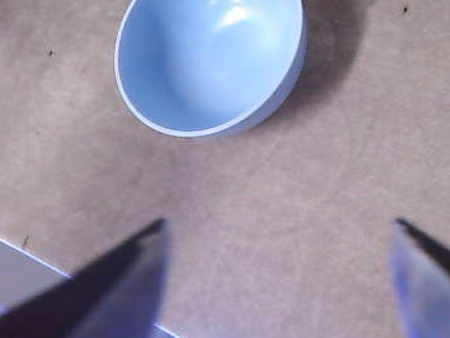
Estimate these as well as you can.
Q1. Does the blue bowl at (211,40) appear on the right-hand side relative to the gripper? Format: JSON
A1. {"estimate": false}

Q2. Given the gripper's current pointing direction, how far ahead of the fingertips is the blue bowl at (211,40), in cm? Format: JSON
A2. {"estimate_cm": 30.1}

